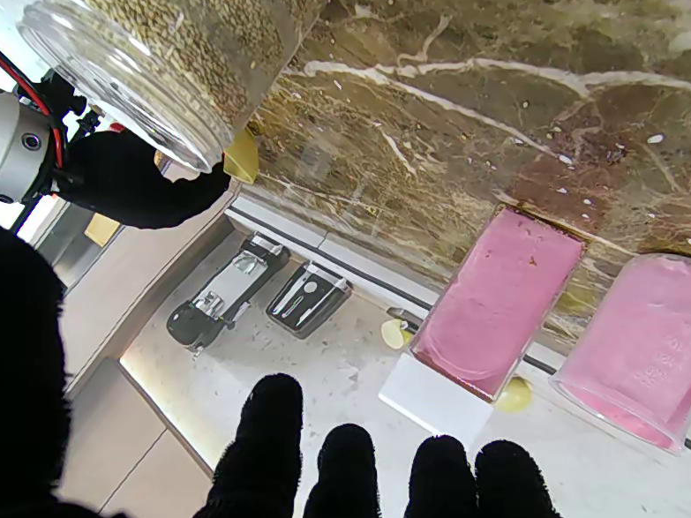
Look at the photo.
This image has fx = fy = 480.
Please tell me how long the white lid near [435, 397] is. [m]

0.06 meters

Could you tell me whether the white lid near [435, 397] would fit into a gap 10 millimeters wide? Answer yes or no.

no

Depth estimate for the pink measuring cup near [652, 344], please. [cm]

21 centimeters

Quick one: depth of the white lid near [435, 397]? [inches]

10 inches

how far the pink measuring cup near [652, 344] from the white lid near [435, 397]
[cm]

10 centimeters

